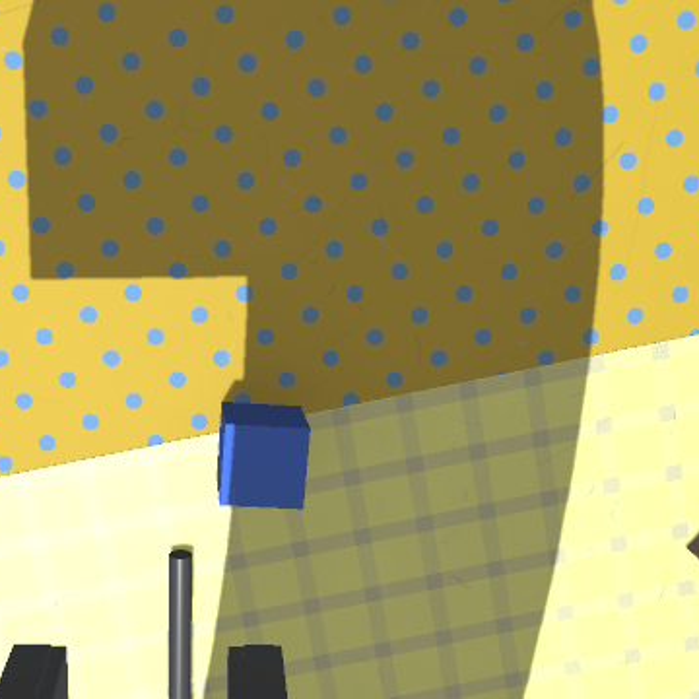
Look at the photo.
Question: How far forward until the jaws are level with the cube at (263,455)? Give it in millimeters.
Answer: about 124 mm

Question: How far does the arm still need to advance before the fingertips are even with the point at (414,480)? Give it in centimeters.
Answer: about 14.8 cm

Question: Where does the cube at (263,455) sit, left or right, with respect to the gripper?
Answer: right

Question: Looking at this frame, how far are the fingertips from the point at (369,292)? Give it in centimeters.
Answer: about 16.1 cm

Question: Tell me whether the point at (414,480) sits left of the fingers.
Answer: nope

